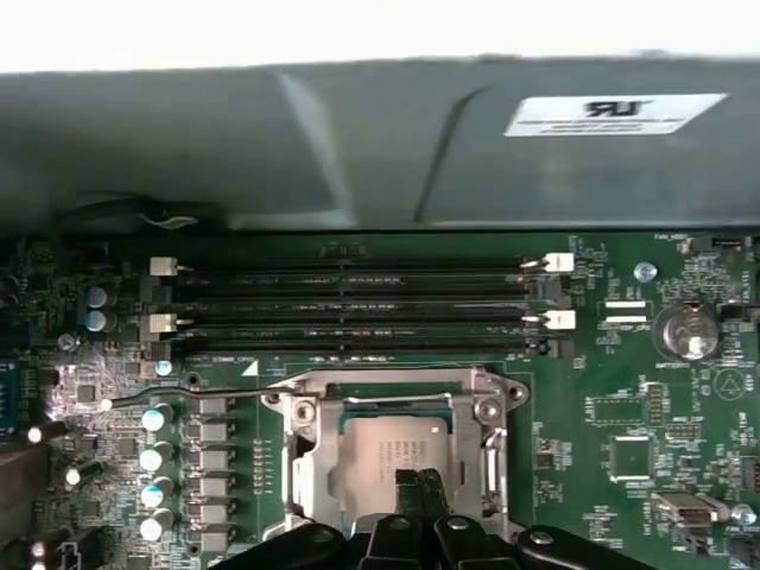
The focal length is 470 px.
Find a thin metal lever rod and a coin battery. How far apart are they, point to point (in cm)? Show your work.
Thin metal lever rod: at (179, 390), depth ≈ 18.2 cm
Coin battery: at (685, 331), depth ≈ 17.8 cm
Difference across the image ≈ 19.6 cm
Depth difference = 18.2 - 17.8 = 0.4 cm
Straight-line distance = sqrt(difference across the image^2 + depth difference^2) = sqrt(19.6^2 + 0.4^2) = 19.6 cm
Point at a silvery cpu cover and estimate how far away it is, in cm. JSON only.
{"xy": [305, 456], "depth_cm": 17.2}
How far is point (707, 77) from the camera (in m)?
0.064
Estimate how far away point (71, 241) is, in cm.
18.4
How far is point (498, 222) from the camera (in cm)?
18.0
